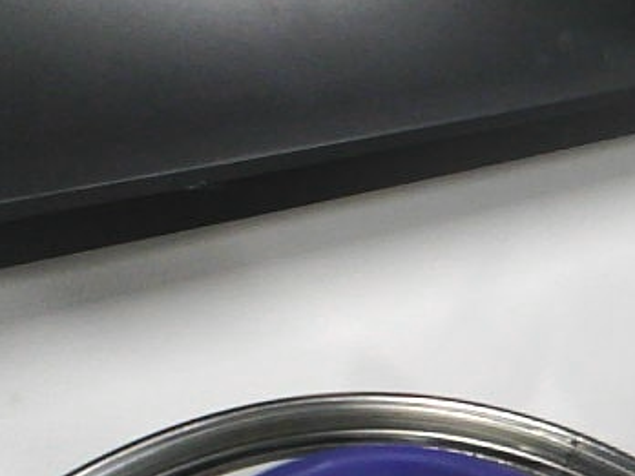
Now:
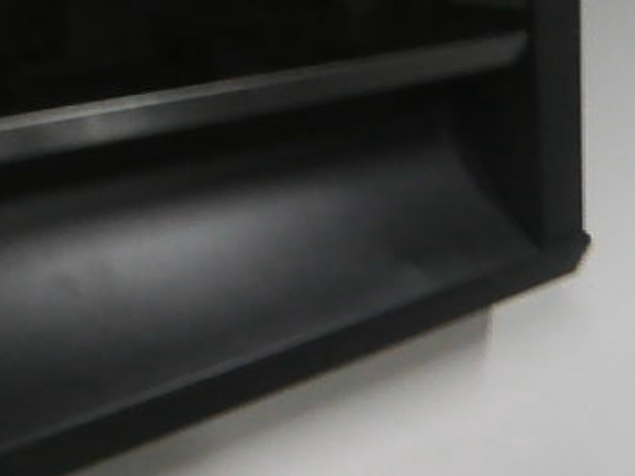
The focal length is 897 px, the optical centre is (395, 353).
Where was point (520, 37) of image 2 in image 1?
out of view
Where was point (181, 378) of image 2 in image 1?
[379, 133]
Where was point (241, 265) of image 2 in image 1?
[457, 13]
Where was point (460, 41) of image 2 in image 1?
out of view
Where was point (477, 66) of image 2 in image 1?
out of view
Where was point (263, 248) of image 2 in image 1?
out of view
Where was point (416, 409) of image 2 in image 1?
[596, 237]
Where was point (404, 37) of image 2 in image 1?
out of view
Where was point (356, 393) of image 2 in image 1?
[537, 205]
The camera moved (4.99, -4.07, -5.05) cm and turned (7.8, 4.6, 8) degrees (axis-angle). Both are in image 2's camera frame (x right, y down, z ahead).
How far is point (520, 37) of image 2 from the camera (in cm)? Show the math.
Match in image 1: out of view, so can't triangulate
Estimated depth ~ 44.3 cm
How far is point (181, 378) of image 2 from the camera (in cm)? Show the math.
Match in image 1: (379, 133)
Lens distortion: small
Corrected for the turn = (379, 133) rotated by (-7.8, -4.6, -8) degrees = (286, 267)
Disparity in y = 267 - 378 = -111 px
Pixels from centre = 267 - 353 = -86 px
Depth = (focal length * move down - pixels from centre * move ahead) / disparity = (897 * (-4.07) - (-86) * (-5.05)) / (-111) = (-3650.79 - 434.3) / (-111) = -4085.09 / (-111) = 36.8 cm
